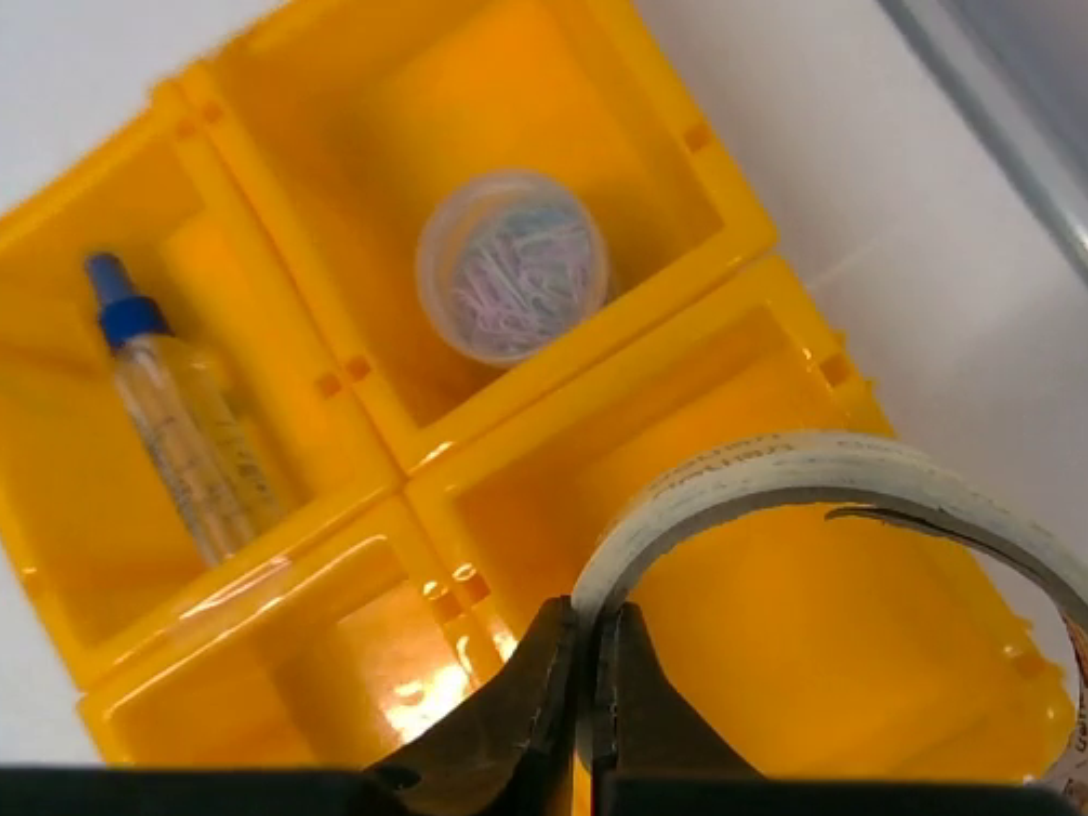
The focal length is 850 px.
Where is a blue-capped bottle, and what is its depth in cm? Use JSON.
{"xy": [191, 433], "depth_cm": 30.0}
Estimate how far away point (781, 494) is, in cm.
12.4
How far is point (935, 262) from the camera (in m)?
0.292
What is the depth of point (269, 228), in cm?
24.0
